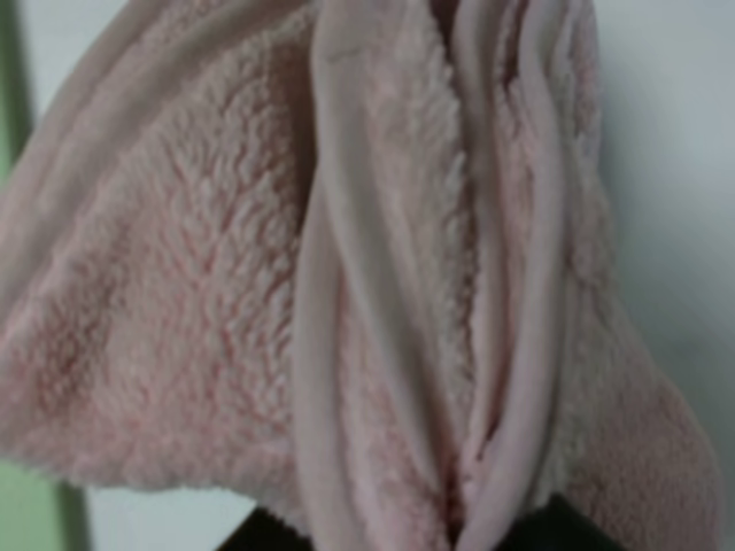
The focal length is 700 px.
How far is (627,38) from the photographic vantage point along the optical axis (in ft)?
0.965

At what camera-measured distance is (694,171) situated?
0.297 meters

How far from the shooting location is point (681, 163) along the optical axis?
0.296m

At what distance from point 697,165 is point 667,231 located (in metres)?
0.030

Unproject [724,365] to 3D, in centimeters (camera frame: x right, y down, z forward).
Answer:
(14.8, 3.9, 29.1)

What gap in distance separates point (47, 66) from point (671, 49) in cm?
25.8

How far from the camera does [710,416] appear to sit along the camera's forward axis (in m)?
0.295

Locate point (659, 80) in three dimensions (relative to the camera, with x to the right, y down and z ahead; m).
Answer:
(0.123, -0.080, 0.295)

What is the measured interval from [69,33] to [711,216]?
27.7 cm

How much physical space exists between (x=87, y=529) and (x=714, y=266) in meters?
0.283

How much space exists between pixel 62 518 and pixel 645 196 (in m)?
0.279

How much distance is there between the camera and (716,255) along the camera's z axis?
29.4 cm

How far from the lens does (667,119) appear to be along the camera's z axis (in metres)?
0.296

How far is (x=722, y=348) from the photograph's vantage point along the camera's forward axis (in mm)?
291

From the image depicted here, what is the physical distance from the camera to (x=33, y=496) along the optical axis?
11.43 inches

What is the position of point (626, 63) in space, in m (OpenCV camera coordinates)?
(0.109, -0.087, 0.295)

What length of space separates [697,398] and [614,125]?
120 mm

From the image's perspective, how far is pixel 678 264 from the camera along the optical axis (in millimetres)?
294
